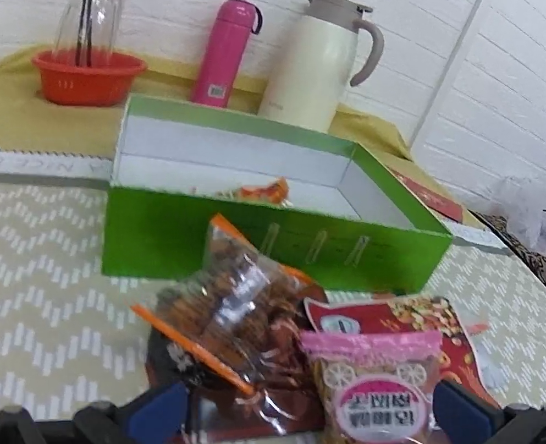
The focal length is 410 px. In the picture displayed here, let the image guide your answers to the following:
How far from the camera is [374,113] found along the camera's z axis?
842 mm

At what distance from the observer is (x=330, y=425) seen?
17.7 centimetres

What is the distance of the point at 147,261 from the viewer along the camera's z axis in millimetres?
265

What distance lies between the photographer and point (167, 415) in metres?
0.113

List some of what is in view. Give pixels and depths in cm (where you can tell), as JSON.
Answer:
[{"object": "snack", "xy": [263, 190]}, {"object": "red nut pouch", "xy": [419, 325]}, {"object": "dark packet", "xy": [271, 402], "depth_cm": 20.2}, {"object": "pink-topped chip bag", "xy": [367, 402], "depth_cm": 17.9}, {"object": "open green box", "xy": [171, 234], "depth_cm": 25.8}]

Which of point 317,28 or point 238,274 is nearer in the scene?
point 238,274

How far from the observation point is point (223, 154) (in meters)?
0.459

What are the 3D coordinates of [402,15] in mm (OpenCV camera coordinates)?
(248, -432, 731)

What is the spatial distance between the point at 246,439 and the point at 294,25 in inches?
25.67

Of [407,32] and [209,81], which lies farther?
[407,32]

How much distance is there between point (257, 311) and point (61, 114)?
1.463 feet

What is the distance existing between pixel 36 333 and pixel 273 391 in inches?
5.56

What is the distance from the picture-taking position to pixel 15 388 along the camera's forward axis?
0.168 m

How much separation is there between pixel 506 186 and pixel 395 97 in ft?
1.561

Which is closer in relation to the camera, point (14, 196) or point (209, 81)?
point (14, 196)

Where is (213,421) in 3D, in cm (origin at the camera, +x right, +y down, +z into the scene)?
(-3.2, 9.7, 18.4)

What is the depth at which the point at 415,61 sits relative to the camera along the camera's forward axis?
79.7 cm

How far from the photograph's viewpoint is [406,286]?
349mm
